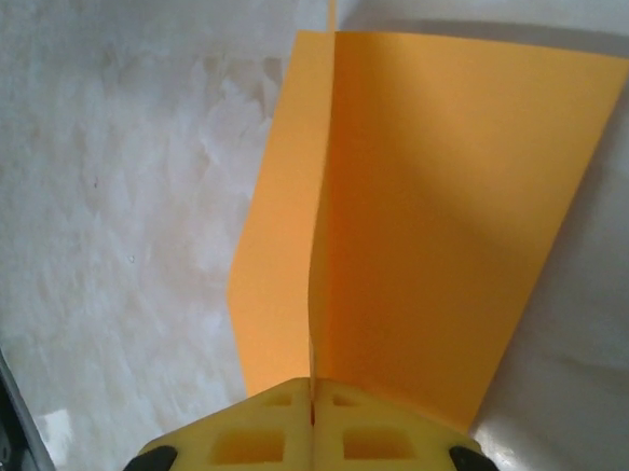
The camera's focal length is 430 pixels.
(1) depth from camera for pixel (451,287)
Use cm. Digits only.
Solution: 10
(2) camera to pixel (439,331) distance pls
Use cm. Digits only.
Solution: 10
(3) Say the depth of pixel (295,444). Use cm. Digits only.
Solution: 6
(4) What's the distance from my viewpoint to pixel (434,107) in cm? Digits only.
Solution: 10
